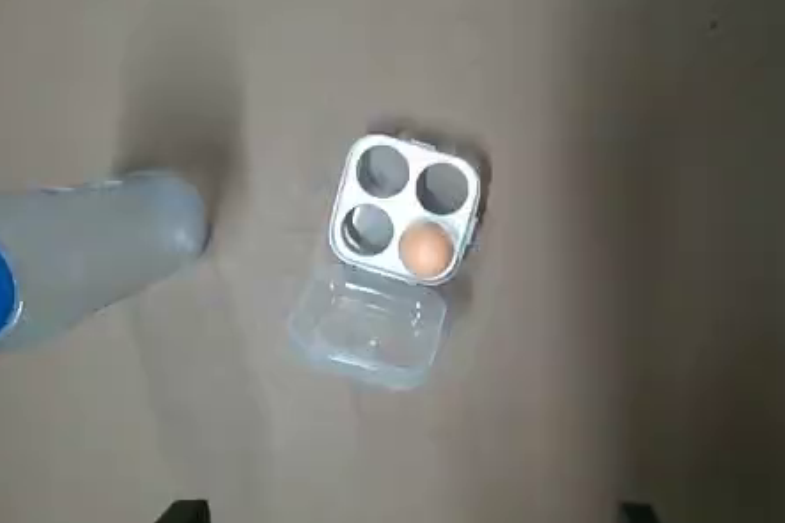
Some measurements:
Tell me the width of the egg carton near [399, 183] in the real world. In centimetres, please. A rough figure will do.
11 cm
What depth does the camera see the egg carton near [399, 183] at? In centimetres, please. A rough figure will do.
54 cm
